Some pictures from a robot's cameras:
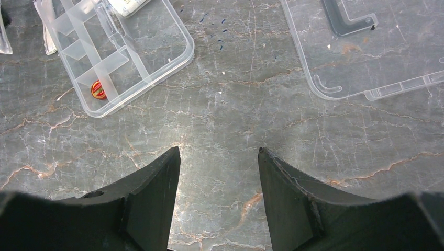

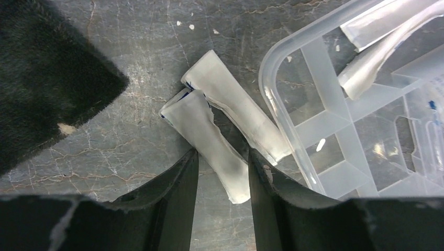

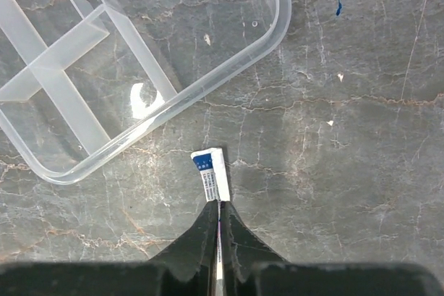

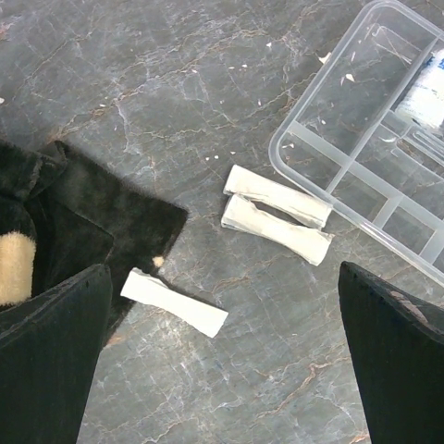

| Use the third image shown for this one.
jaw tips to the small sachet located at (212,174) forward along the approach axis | 3.2 cm. |
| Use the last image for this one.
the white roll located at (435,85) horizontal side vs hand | Right. |
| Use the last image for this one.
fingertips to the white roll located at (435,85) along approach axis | 17.8 cm. |
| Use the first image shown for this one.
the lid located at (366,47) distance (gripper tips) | 21.5 cm. |
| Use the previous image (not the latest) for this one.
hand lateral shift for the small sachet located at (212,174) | Left: 0.4 cm. |
